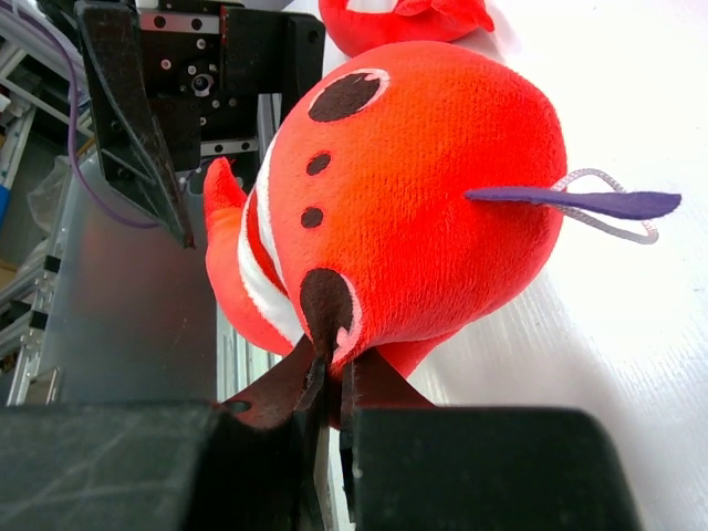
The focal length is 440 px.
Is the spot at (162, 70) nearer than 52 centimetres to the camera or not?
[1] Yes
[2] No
1
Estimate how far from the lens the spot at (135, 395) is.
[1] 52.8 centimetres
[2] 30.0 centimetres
1
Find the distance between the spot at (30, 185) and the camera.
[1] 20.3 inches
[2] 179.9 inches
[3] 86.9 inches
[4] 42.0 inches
3
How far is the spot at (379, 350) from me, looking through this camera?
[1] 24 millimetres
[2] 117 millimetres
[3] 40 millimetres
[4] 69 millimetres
2
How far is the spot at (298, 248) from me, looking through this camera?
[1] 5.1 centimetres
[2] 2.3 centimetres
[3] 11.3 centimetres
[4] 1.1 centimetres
3
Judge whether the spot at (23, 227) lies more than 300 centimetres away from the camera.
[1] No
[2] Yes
1
